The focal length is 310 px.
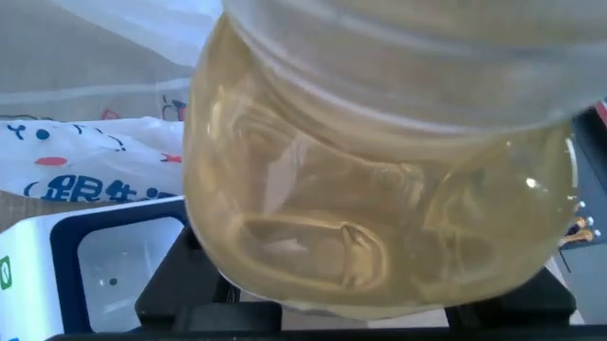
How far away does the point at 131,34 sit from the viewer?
283 mm

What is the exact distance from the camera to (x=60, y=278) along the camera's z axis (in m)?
0.181

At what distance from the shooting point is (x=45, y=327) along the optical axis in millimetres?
172

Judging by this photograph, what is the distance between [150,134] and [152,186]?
4.2 cm

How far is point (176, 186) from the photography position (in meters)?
0.260

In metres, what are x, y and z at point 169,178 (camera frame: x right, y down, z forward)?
(-0.109, 0.007, 0.254)

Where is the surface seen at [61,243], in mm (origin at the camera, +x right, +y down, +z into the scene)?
(-149, 46, 190)

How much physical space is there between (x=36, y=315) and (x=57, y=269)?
0.082 feet

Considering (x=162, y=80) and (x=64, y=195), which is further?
(x=162, y=80)

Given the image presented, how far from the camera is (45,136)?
0.178 m

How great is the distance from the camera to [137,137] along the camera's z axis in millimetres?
239

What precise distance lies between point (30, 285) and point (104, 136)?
98 mm

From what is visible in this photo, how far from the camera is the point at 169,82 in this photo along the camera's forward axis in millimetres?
332

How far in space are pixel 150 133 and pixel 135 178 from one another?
3.8 centimetres

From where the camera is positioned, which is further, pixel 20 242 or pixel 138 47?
pixel 138 47

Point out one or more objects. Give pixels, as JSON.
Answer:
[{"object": "bottle", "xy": [379, 189]}, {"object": "printed bag", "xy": [85, 161]}]

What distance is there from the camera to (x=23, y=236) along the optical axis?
0.182m
